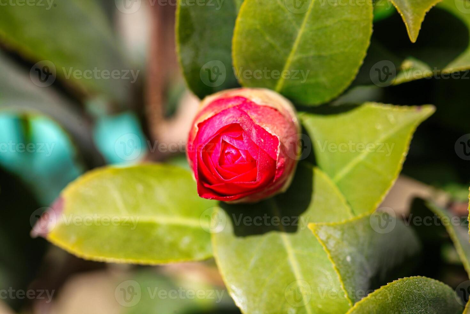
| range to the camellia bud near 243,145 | 7 inches |
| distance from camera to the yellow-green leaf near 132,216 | 8 inches |
